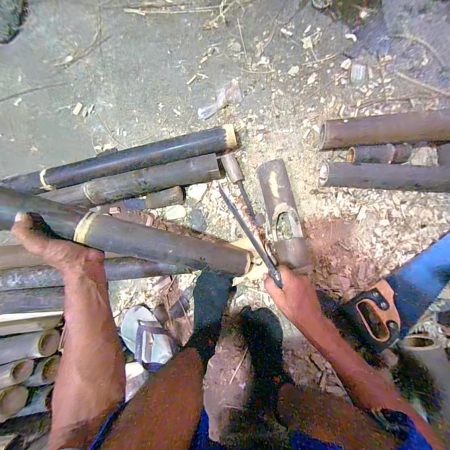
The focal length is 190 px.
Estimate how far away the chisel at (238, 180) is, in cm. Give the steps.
Edge pixels: (226, 154), (261, 227)
True size ≈ 23.9 cm
Apparent size = √((261 − 226)² + (227 − 154)²) = 81 px
Depth = focal length × true size / apparent size = 190 × 23.9 / 81 = 56.1 cm
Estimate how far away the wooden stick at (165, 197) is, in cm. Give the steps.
Edge pixels: (145, 201), (185, 194)
True size ≈ 12.3 cm
Apparent size = √((185 − 145)² + (201 − 194)²) = 41 px
Depth = focal length × true size / apparent size = 190 × 12.3 / 41 = 57.0 cm
